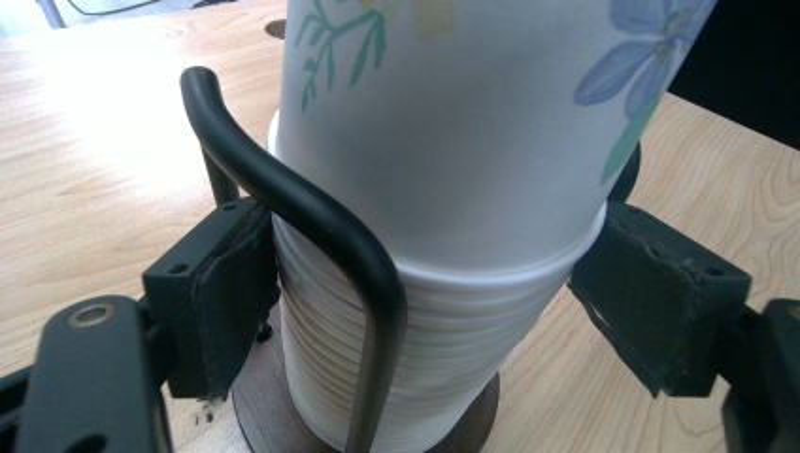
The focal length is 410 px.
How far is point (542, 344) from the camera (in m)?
0.19
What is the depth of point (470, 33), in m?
0.04
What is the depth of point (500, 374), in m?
0.18
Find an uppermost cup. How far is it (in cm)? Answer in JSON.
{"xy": [468, 106], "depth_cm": 4.6}
